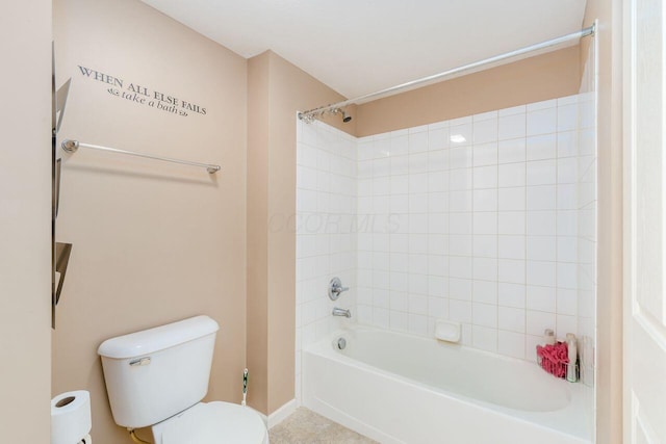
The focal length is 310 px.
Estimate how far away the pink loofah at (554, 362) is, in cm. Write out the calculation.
Endpoints: (558, 341), (558, 377)
Actual span ≈ 21.5 cm
Span in the image = 377 - 341 = 36 px
Distance = focal length * actual span / span in the image = 310 * 21.5 / 36 = 185.1 cm
